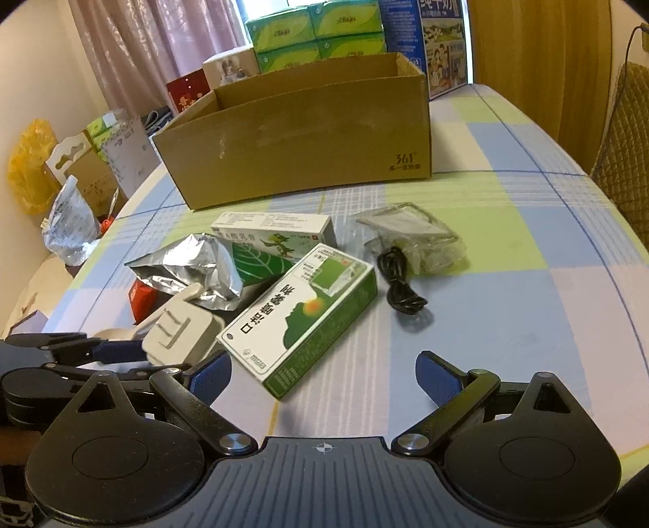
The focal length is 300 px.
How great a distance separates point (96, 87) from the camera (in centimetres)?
123.6

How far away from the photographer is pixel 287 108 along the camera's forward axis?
280 millimetres

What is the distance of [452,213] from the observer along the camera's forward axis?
28.6cm

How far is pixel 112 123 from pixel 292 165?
136.4 cm

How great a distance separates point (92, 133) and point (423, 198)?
158.6 centimetres

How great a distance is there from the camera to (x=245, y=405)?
195mm

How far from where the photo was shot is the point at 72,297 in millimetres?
337

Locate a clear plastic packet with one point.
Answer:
[413,235]

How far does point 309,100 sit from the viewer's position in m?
0.272

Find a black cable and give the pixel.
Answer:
(400, 284)

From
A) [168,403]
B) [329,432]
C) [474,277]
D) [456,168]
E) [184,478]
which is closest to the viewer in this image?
[184,478]

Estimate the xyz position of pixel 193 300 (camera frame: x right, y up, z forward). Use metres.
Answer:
(-0.113, -0.017, 0.246)

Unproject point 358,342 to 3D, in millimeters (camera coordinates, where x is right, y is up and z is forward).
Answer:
(25, -43, 212)

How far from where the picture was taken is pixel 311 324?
19.4 cm

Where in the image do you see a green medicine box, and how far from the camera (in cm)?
[300, 320], 19.8 cm

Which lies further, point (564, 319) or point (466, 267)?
point (466, 267)

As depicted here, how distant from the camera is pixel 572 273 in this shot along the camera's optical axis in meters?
0.202

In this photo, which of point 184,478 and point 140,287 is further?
point 140,287

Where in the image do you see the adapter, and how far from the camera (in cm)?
(178, 329), 21.5 cm

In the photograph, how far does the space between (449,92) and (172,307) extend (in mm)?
681

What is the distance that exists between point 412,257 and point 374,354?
79mm
